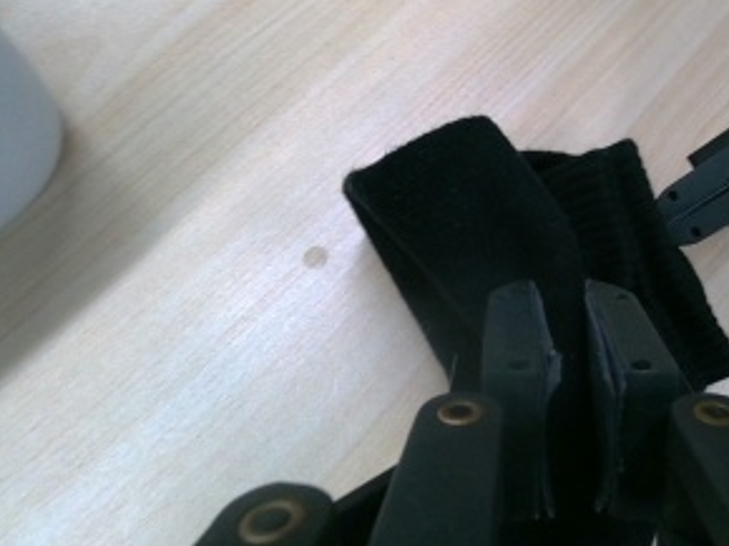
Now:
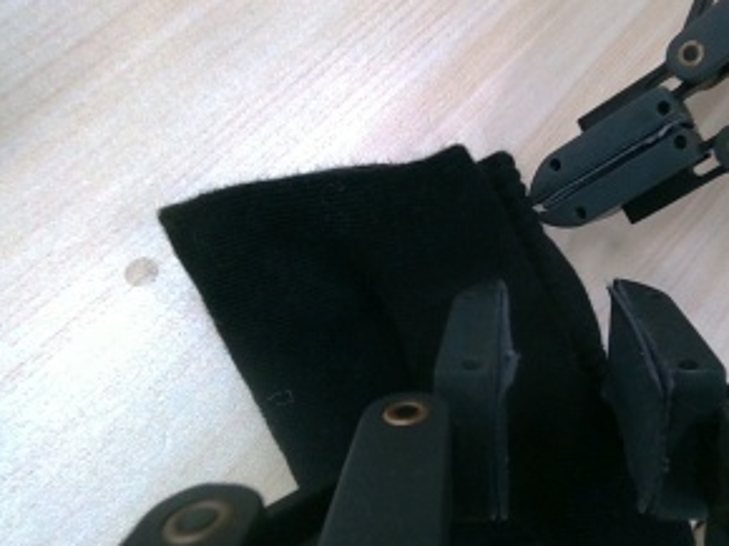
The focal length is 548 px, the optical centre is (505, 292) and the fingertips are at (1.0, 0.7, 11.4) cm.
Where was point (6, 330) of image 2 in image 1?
[225, 299]
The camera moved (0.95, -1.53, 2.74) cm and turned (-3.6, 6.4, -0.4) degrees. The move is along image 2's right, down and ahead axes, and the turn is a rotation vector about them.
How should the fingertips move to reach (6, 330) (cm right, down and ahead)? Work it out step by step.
Match in image 1: (225, 299)
Lens distortion: small
Without the rotation = (225, 299) rotated by (3.6, -6.4, 0.4) degrees = (142, 262)
Disparity in x = 142 − 6 = 136 px
Pixels from centre = 142 − 505 = -363 px
Depth = (focal length × move right − pixels from centre × move ahead) ÷ disparity = (548 × 0.95 − (-363) × 2.74) ÷ 136 = (520.6 − (-994.62)) ÷ 136 = 1515.22 ÷ 136 = 11.1 cm
Right of the camera = (x − centre x) × depth ÷ focal length = (6 − 505) × 11.1 ÷ 548 = -10.1 cm
Down from the camera = (y − centre y) × depth ÷ focal length = (330 − 292) × 11.1 ÷ 548 = 0.8 cm
From the fingertips = (right, down, depth) − fingertips = (-10.1, 0.8, 11.1) − (1.0, 0.7, 11.4) = (-11.1, 0.1, -0.3) cm
Is that point where the fingertips would close? no
